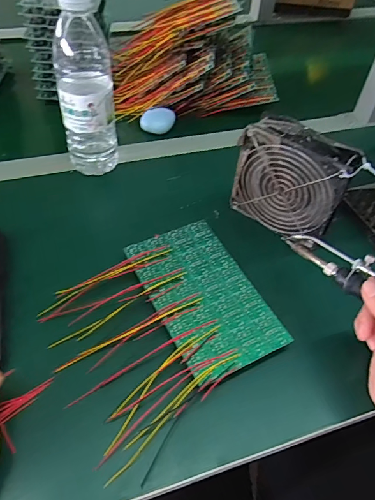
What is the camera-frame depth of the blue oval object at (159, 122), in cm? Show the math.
Edge pixels: (139, 120), (175, 120)
Actual span across the view ≈ 5.7 cm
Span in pixels = 175 - 139 = 36 px
Focal length ≈ 400 px
Distance from the camera = focal length × actual span / span in pixels = 400 × 5.7 / 36 = 63.3 cm
